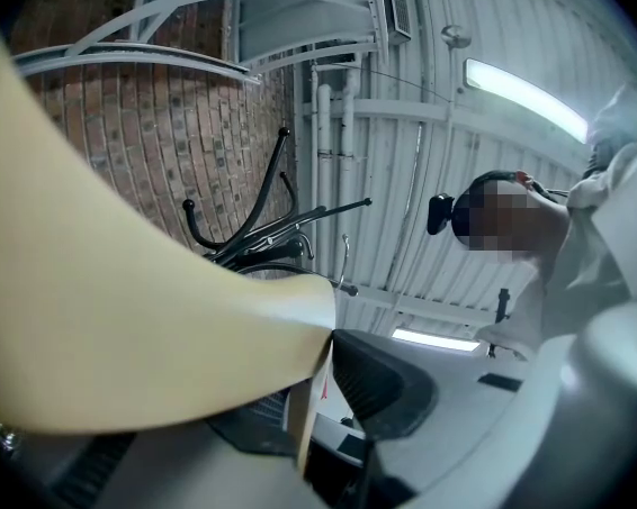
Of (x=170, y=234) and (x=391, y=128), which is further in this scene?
(x=391, y=128)

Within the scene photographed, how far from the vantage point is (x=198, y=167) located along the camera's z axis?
0.559m

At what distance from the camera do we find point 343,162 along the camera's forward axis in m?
1.125

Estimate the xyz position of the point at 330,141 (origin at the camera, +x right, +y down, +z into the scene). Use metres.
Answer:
(0.092, -0.835, 1.102)

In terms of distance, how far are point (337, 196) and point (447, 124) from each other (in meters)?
1.031

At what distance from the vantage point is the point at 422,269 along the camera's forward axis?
177.2cm

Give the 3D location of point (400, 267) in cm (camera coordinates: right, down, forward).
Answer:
(93.9, 16.1, 186.4)

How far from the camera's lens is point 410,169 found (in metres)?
1.326

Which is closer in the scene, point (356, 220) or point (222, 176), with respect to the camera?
point (222, 176)

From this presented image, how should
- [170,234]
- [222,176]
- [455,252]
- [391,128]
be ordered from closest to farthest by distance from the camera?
[170,234] < [222,176] < [391,128] < [455,252]

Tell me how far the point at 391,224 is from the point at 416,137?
33.54 inches

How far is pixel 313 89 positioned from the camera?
88.7 cm

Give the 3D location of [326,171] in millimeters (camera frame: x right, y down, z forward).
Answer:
(67, -633, 1207)

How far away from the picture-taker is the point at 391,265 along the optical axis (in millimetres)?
1912

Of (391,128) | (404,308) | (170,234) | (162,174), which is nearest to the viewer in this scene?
(162,174)

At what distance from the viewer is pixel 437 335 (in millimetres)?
1746

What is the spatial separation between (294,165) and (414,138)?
106.7 centimetres

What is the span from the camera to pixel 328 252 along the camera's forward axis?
5.371ft

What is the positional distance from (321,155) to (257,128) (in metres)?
0.510

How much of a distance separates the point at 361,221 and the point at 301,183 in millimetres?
760

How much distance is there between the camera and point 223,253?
225 mm

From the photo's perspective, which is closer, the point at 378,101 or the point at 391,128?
the point at 378,101

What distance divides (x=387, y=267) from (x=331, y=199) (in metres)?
1.099
